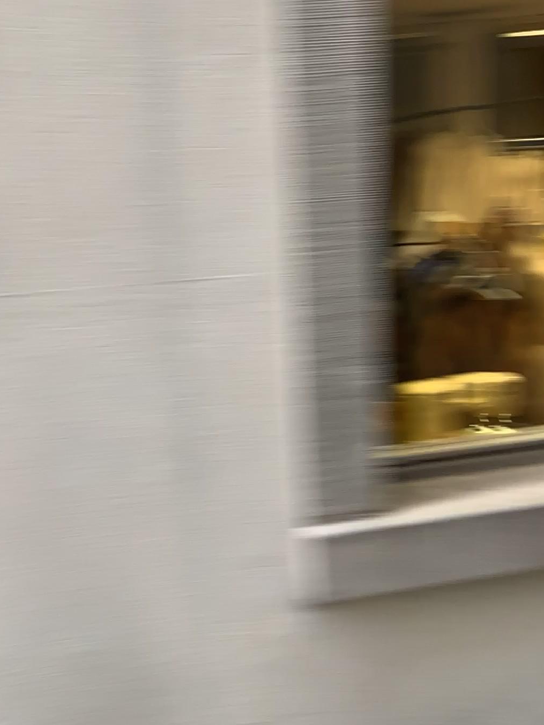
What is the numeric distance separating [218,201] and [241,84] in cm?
19

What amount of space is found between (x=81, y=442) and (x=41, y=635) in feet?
1.15

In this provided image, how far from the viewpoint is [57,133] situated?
1.31m

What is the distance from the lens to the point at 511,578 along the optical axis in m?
1.78

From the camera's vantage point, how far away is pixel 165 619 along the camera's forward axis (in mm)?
1571

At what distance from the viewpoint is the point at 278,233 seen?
1.45m

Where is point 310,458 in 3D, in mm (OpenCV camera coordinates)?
(70, 175, 1578)

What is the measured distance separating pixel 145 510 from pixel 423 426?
0.64 meters

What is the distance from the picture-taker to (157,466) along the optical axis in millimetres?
1496

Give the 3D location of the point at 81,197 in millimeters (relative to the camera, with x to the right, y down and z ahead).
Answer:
(-302, -261, 1344)

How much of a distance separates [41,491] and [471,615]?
90 centimetres

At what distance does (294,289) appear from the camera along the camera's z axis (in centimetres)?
149

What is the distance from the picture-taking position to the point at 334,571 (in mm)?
1615

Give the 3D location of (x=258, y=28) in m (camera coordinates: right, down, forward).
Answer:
(-0.02, -0.54, 1.35)

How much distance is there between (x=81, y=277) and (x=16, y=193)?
6.5 inches

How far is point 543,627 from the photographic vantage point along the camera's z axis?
6.02 feet

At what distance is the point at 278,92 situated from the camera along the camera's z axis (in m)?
1.39

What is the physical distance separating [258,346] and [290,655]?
0.61 metres
